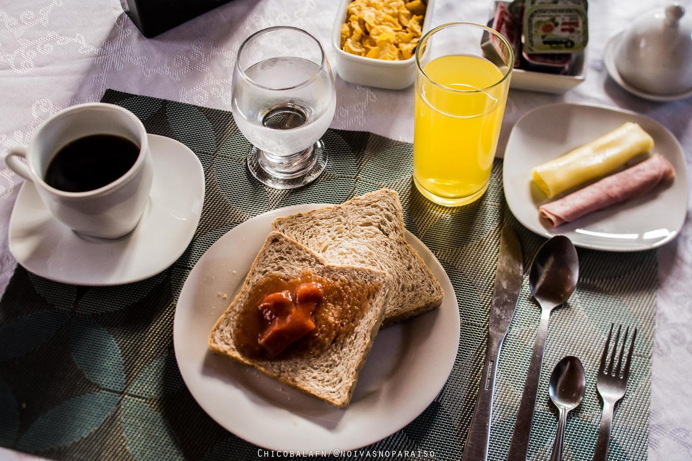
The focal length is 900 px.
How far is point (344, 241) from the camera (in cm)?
63.3
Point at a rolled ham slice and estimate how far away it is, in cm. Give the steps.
Pixel: (609, 191)
Edges: (544, 217), (671, 165)
Span in the image = sqrt((671 - 544)**2 + (217 - 165)**2) = 137 px
Actual span ~ 10.3 cm
Distance = focal length * actual span / span in the image = 900 * 10.3 / 137 = 67.7 cm
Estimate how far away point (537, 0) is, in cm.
71.5
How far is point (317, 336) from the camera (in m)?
0.586
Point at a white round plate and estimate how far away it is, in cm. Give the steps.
Pixel: (287, 407)
Edges: (173, 330), (439, 388)
Span in the image = sqrt((439 - 173)**2 + (388 - 330)**2) = 272 px
Actual span ~ 17.7 cm
Distance = focal length * actual span / span in the image = 900 * 17.7 / 272 = 58.6 cm
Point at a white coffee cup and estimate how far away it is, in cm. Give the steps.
Pixel: (101, 201)
Edges: (47, 119), (133, 228)
Span in the image = sqrt((133 - 47)**2 + (228 - 119)**2) = 139 px
Actual span ~ 9.3 cm
Distance = focal length * actual span / span in the image = 900 * 9.3 / 139 = 60.2 cm
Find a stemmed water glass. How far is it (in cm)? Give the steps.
Pixel: (284, 105)
Edges: (279, 26), (289, 188)
Span in the image = sqrt((289 - 279)**2 + (188 - 26)**2) = 162 px
Actual span ~ 12.3 cm
Distance = focal length * actual span / span in the image = 900 * 12.3 / 162 = 68.3 cm
